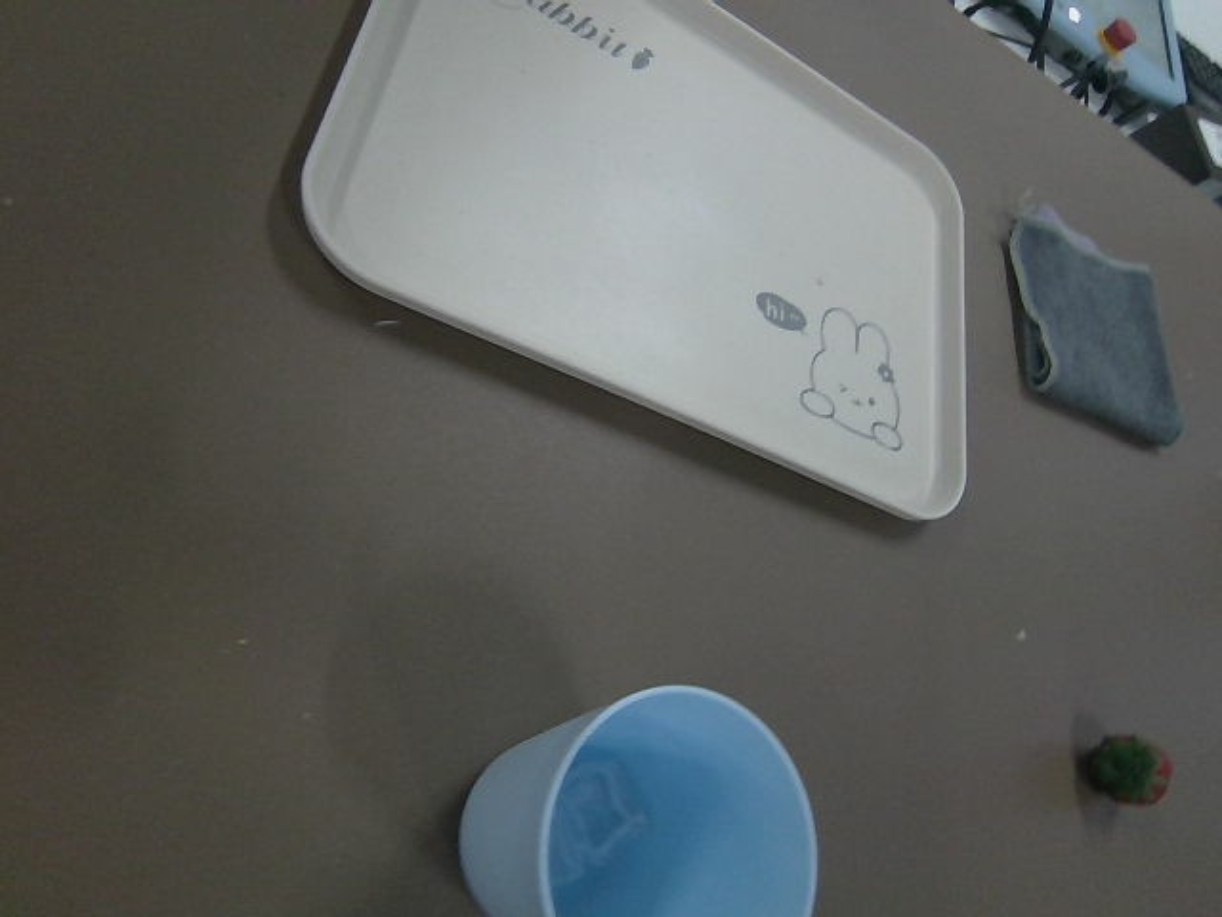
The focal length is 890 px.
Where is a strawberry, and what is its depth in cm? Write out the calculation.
Pixel: (1131, 768)
Endpoints: (1113, 799), (1142, 741)
Apparent size = √((1142 - 1113)² + (799 - 741)²) = 65 px
Real size ≈ 2.9 cm
Distance = focal length · real size / apparent size = 890 · 2.9 / 65 = 39.7 cm
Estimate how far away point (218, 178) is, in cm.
28.9
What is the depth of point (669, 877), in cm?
26.4
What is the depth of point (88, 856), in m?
0.220
